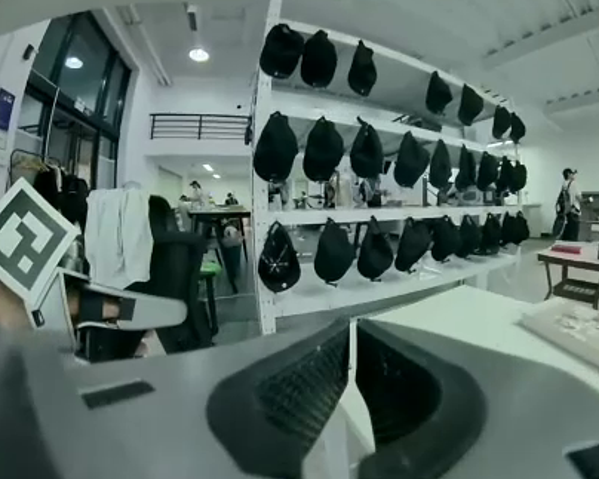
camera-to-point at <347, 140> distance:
39.2 inches
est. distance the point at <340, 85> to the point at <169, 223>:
47.1 inches
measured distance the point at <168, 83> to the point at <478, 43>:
288.0 inches
